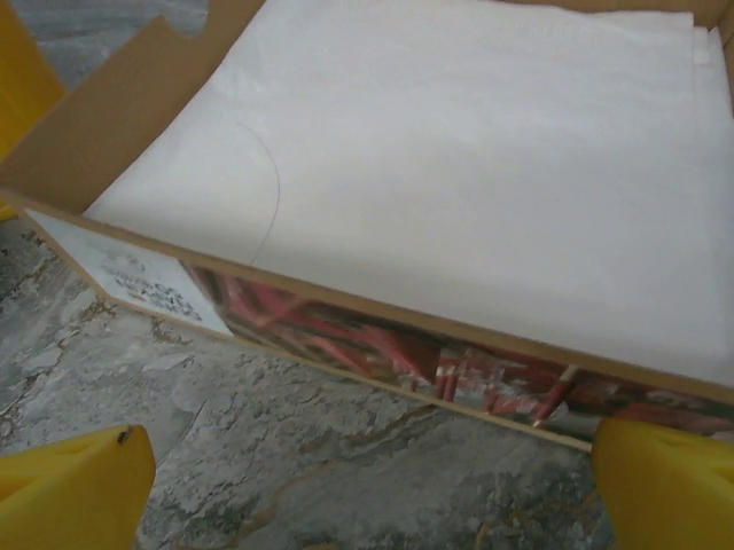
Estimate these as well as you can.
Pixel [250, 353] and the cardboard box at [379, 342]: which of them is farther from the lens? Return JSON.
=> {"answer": "pixel [250, 353]"}
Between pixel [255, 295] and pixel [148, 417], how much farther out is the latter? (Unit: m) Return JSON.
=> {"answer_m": 0.030}
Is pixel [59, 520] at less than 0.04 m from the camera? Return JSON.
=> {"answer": false}
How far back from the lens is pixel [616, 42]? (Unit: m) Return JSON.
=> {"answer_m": 0.200}
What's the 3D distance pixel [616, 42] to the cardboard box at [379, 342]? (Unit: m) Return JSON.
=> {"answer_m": 0.187}
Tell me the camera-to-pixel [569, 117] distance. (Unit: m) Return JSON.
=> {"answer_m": 0.177}
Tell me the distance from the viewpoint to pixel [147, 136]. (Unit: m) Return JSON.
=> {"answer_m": 0.166}
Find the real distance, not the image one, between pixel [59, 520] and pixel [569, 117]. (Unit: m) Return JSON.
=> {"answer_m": 0.195}
